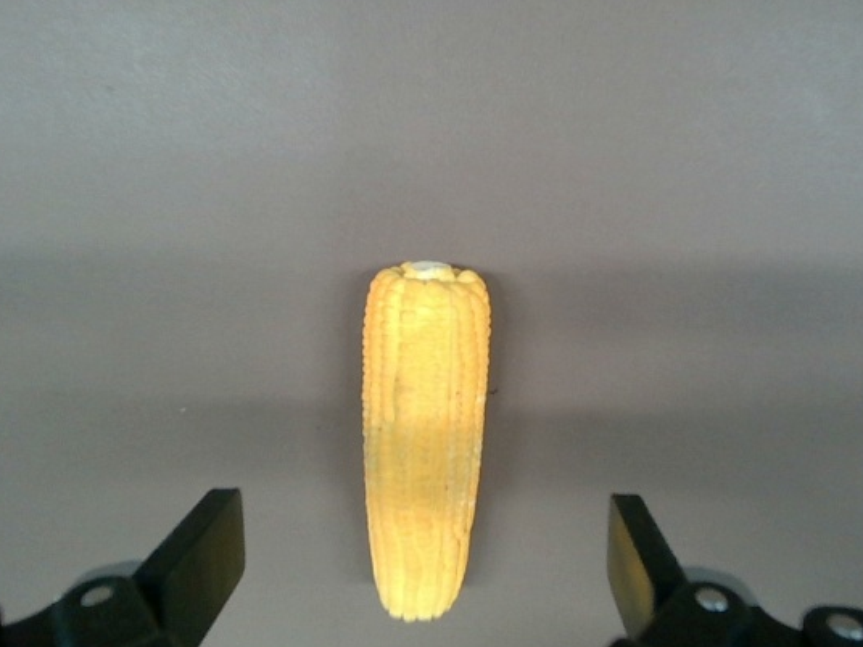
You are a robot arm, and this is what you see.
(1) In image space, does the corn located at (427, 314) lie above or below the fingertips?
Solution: above
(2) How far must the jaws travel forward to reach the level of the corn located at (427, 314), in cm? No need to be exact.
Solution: roughly 7 centimeters
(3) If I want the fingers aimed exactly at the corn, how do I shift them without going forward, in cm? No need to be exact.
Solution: 1 centimeter to the left, then 4 centimeters up
